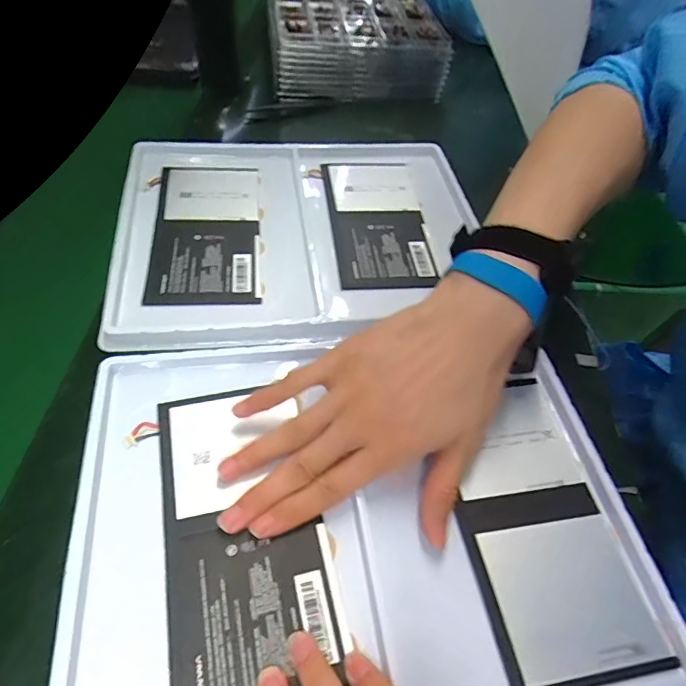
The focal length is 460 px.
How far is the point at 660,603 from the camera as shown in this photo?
26.5cm

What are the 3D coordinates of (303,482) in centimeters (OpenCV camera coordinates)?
(-2.3, 8.0, 26.5)

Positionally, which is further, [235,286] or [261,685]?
[235,286]

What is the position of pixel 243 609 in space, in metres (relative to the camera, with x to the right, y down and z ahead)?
(-0.053, 0.140, 0.242)

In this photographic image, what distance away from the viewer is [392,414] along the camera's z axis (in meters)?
0.262

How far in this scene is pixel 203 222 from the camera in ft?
1.317

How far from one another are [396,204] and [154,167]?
238 mm

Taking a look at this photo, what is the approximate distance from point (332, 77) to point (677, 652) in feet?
1.892

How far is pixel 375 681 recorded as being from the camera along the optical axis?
8.77 inches

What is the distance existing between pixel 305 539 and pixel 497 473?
0.129m

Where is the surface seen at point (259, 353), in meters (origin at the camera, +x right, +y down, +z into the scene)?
(-0.062, 0.008, 0.333)

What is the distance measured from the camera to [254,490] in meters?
0.263

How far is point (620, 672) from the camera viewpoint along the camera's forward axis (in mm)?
247

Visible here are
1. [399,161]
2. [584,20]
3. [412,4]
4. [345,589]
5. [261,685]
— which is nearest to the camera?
[261,685]

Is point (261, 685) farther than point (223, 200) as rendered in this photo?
No

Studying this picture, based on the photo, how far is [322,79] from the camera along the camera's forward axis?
529 millimetres

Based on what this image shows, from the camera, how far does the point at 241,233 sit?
398 mm

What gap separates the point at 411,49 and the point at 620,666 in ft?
1.837

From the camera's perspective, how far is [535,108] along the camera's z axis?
460 mm

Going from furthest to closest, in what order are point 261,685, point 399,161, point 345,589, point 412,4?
point 412,4 > point 399,161 > point 345,589 > point 261,685

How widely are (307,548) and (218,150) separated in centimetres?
38.1

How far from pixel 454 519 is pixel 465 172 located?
57.6 centimetres

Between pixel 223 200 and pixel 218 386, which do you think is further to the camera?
pixel 223 200
